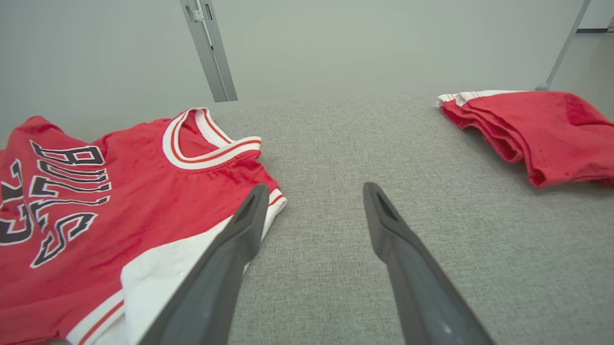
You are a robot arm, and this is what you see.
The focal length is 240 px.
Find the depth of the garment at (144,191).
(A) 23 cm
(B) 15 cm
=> A
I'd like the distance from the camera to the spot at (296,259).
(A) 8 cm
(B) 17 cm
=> B
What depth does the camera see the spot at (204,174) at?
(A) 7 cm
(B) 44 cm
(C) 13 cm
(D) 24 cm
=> D
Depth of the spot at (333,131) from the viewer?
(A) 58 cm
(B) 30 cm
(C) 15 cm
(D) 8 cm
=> B
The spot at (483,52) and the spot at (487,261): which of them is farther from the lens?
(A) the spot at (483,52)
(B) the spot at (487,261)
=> A
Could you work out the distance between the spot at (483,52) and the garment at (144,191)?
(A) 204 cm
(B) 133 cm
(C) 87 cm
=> C
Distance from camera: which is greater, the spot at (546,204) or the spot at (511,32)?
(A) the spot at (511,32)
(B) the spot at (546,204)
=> A
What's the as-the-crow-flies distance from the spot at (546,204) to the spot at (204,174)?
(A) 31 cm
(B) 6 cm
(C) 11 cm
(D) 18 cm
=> A
